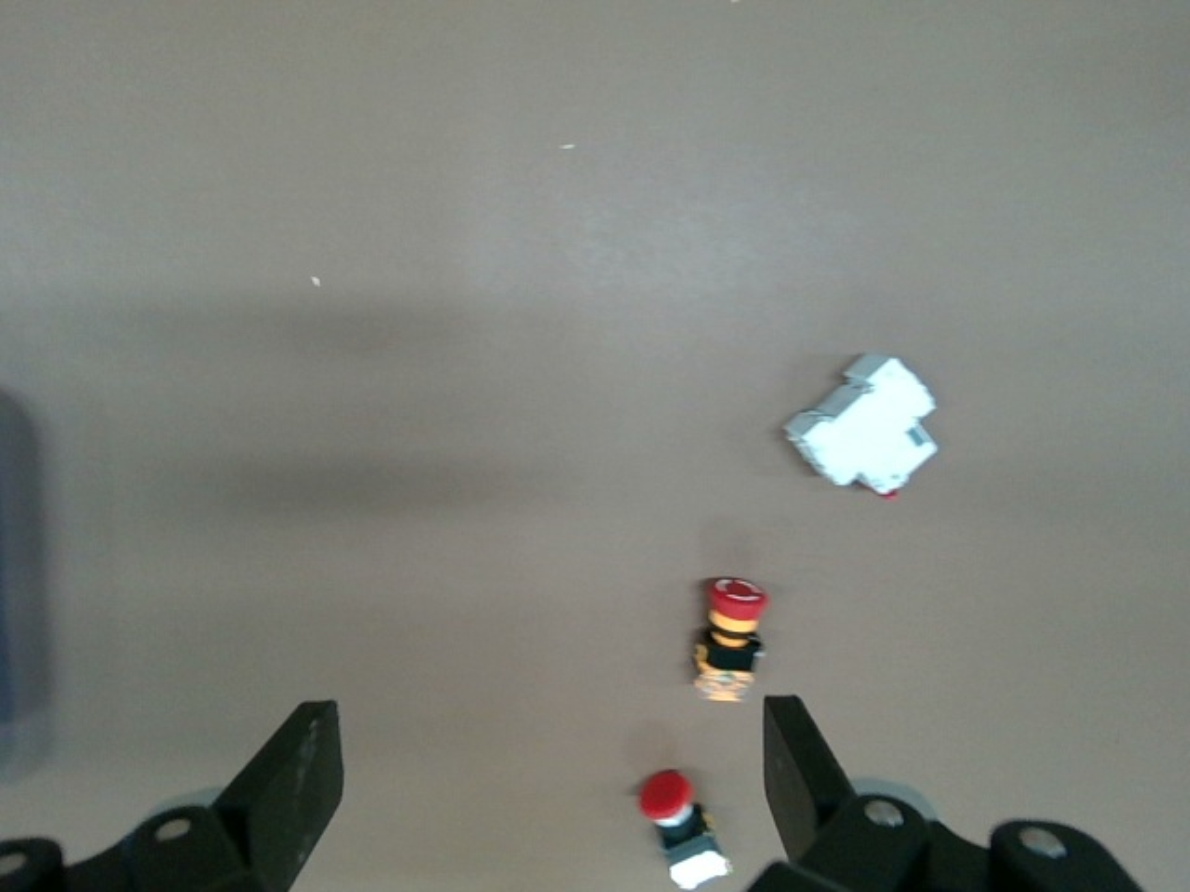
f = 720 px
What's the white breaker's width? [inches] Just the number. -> 3
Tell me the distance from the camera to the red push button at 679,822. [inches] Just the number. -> 20
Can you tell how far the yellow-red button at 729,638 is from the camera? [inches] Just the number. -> 19
